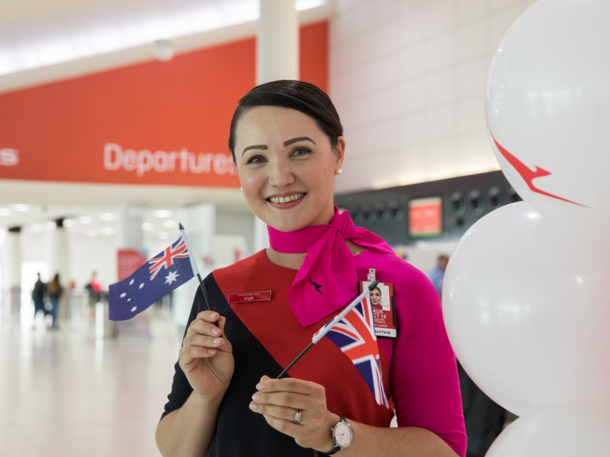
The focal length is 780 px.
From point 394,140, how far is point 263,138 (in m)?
11.2

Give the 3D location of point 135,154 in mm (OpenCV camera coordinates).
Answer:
(-2747, -1210, 12692)

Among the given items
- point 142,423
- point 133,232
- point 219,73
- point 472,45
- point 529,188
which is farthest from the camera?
point 133,232

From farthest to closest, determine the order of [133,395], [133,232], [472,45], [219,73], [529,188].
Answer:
[133,232], [219,73], [472,45], [133,395], [529,188]

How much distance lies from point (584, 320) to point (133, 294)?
33.1 inches

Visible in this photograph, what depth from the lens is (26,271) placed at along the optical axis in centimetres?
3577

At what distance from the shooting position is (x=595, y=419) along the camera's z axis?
1.24 meters

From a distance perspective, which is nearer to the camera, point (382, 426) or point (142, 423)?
point (382, 426)

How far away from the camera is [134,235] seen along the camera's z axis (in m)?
15.7

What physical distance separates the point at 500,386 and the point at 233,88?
1212 centimetres

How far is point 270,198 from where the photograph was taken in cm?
143

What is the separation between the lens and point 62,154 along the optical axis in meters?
12.2

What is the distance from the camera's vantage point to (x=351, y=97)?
13.5m

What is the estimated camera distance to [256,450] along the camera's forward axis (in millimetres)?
1362

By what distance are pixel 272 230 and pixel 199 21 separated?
11.6m

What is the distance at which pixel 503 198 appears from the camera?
9.70 m

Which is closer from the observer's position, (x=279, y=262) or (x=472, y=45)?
(x=279, y=262)

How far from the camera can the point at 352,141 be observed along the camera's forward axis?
1336 centimetres

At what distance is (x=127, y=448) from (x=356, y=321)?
511 centimetres

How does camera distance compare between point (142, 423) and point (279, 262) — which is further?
point (142, 423)

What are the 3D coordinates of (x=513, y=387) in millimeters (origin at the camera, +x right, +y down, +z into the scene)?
(373, 285, 1398)

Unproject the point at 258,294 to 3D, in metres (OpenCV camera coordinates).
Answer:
(-0.08, 0.12, 1.41)

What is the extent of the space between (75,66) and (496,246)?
460 inches
